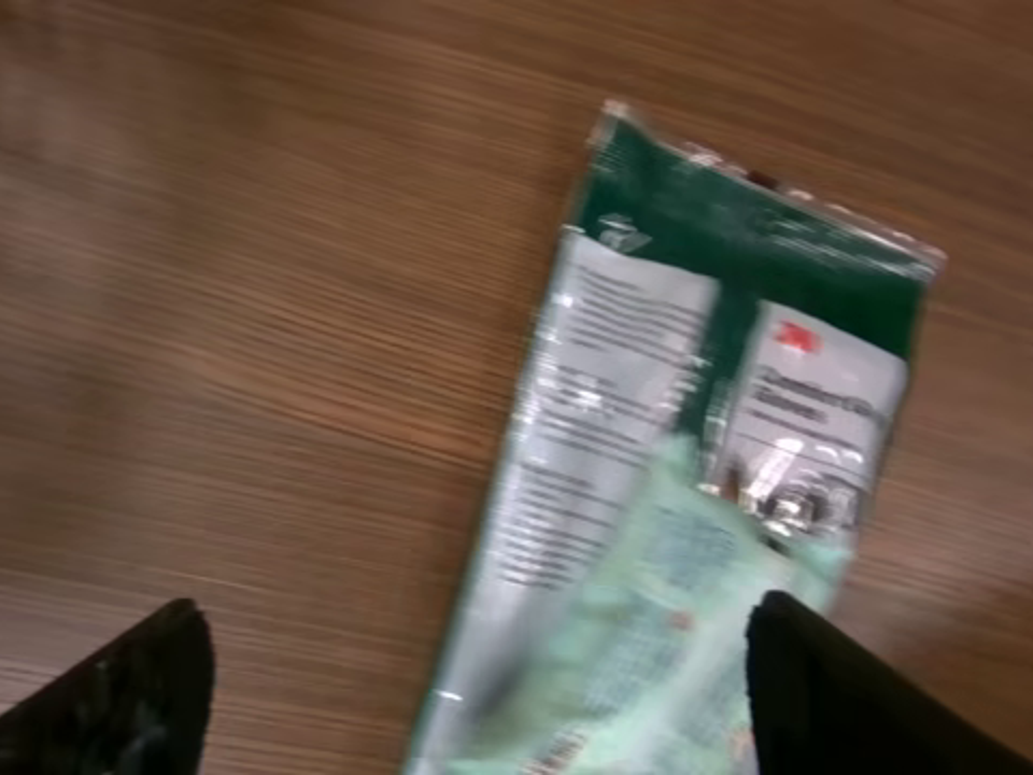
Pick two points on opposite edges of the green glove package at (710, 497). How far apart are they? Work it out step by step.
True size ≈ 12.7 cm
Edge pixels: (507, 437), (854, 540)
Size in pixels = √((854 − 507)² + (540 − 437)²) = 362 px
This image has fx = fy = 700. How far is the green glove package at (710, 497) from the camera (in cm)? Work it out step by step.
Depth = focal length × true size / size in pixels = 700 × 12.7 / 362 = 24.6 cm
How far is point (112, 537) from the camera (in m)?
0.222
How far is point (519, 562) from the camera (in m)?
0.223
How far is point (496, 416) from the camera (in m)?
0.240
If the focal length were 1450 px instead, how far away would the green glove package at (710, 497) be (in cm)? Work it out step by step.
Depth = focal length × true size / size in pixels = 1450 × 12.7 / 362 = 50.9 cm
